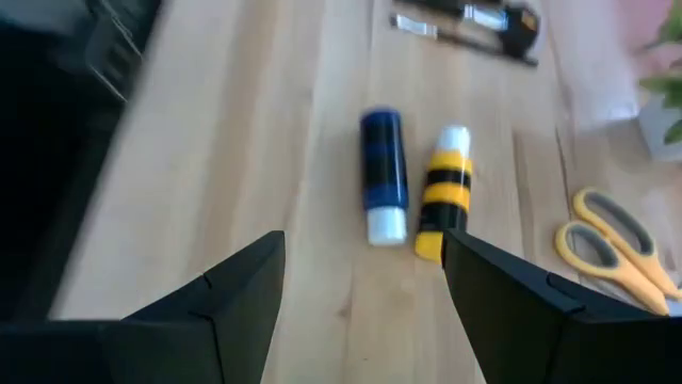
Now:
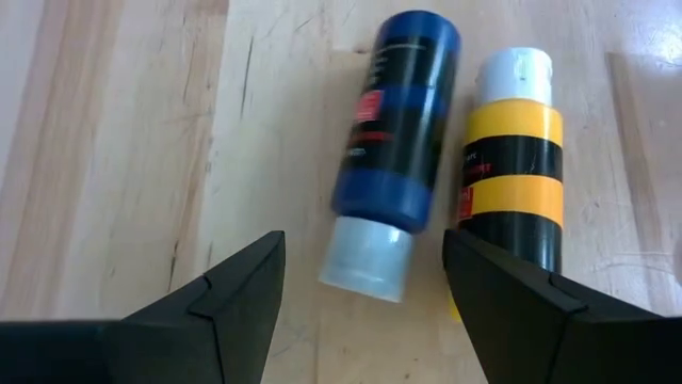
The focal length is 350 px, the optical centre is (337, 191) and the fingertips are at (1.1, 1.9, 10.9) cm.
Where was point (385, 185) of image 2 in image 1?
[386, 190]
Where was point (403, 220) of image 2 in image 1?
[395, 205]
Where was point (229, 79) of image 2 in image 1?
[312, 140]
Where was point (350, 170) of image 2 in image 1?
[369, 185]
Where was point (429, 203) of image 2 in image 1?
[408, 196]
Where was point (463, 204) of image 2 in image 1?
[423, 199]
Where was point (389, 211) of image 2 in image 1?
[388, 201]
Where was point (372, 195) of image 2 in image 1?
[380, 195]
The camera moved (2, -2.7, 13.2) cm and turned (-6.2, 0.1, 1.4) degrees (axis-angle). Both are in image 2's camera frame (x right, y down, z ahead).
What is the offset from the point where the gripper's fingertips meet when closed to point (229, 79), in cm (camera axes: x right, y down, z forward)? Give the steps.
Match in image 1: (312, 140)
Lens distortion: small
Without the rotation = (312, 140) rotated by (6.2, -0.1, -1.4) degrees = (309, 101)
Disparity in x = 309 - 229 = 80 px
Pixels from centre = 309 - 337 = -28 px
Depth = (focal length * move right - pixels from centre * move ahead) / disparity = (350 * 2 - (-28) * 13.2) / 80 = (700 - (-369.6)) / 80 = 1069.6 / 80 = 13.4 cm
Right of the camera = (x - centre x) * depth / focal length = (229 - 337) * 13.4 / 350 = -4.1 cm
Down from the camera = (y - centre y) * depth / focal length = (79 - 191) * 13.4 / 350 = -4.3 cm
From the fingertips = (right, down, depth) - fingertips = (-4.1, -4.3, 13.4) - (1.1, 1.9, 10.9) = (-5.2, -6.2, 2.5) cm
Would closing now pinch that exact spot? no
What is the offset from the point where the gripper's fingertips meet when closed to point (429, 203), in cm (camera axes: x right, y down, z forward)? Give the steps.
Match in image 1: (408, 196)
Lens distortion: small
Without the rotation = (408, 196) rotated by (6.2, -0.1, -1.4) degrees = (407, 156)
Disparity in y = 156 - 203 = -47 px
Pixels from centre = 156 - 191 = -35 px
Depth = (focal length * move down - pixels from centre * move ahead) / disparity = (350 * (-2.7) - (-35) * 13.2) / (-47) = (-945 - (-462)) / (-47) = -483 / (-47) = 10.3 cm
Right of the camera = (x - centre x) * depth / focal length = (429 - 337) * 10.3 / 350 = 2.7 cm
Down from the camera = (y - centre y) * depth / focal length = (203 - 191) * 10.3 / 350 = 0.4 cm
From the fingertips = (right, down, depth) - fingertips = (2.7, 0.4, 10.3) - (1.1, 1.9, 10.9) = (1.6, -1.5, -0.6) cm
Would closing now pinch that exact spot? maybe
